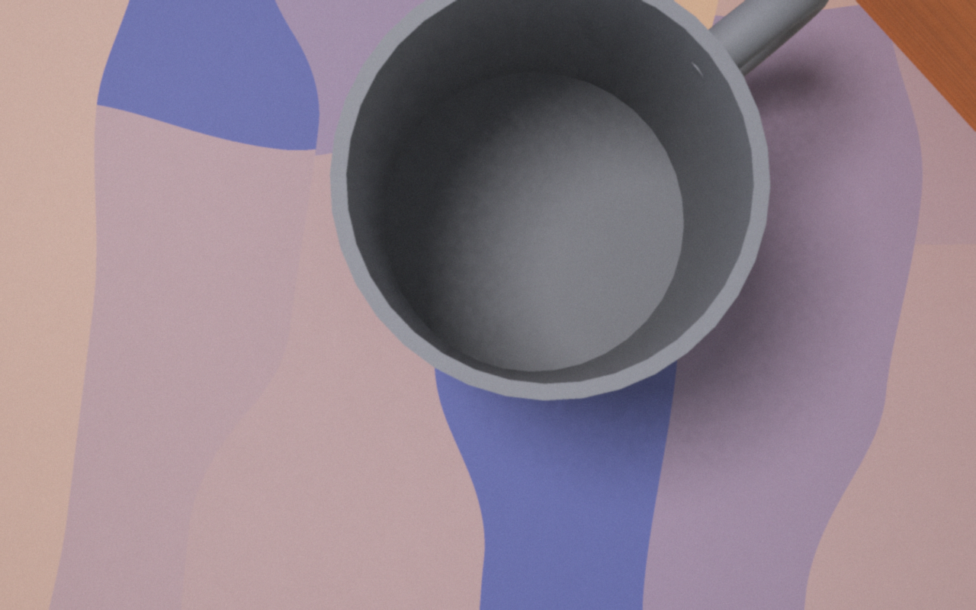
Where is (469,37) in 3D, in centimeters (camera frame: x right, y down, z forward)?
(-0.4, -5.6, 23.3)

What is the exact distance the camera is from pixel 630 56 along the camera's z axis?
0.240 meters

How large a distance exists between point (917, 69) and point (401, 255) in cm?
13.9

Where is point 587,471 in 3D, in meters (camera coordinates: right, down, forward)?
(0.025, 0.042, 0.279)

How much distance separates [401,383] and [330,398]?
0.060 feet

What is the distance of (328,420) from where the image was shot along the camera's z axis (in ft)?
0.916

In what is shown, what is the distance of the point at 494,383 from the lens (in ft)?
0.664

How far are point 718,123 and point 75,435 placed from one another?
0.174 metres

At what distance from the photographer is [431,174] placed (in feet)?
0.908

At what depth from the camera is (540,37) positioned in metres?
0.245

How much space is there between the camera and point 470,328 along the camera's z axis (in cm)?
27.6

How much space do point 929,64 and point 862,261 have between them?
0.167 feet

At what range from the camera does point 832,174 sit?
0.281 m

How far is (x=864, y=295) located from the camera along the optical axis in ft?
0.918
